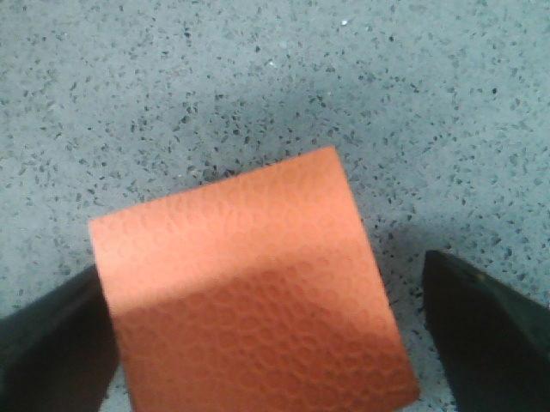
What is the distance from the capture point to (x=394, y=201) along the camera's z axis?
159 millimetres

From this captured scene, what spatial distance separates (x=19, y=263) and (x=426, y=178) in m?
0.15

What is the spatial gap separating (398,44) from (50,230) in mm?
153

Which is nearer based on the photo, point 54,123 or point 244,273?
point 244,273

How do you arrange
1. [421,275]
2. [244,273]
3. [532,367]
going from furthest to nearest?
1. [421,275]
2. [244,273]
3. [532,367]

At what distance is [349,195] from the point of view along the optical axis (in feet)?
0.31

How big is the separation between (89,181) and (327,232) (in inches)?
4.15

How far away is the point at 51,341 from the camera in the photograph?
72mm

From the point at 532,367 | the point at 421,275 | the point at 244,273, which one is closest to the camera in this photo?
the point at 532,367

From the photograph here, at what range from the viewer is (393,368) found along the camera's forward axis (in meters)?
0.09

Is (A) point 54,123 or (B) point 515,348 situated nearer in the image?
(B) point 515,348

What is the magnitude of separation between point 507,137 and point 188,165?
12.3 centimetres

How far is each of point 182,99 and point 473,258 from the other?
0.12 metres

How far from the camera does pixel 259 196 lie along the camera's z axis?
0.312 ft

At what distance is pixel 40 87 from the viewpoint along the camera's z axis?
0.17 metres

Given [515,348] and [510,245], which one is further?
[510,245]

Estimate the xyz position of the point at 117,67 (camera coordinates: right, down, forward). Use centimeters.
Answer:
(-6.3, -4.8, 16.9)

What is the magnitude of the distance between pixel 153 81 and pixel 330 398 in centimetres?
13.2

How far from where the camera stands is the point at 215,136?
163 millimetres

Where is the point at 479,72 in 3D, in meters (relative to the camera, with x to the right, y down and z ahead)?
(0.082, -0.046, 0.170)

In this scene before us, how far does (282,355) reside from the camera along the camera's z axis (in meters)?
0.09

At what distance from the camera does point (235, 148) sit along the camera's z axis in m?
0.16

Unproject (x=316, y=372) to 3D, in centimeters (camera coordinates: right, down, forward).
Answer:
(0.8, 3.8, 8.7)
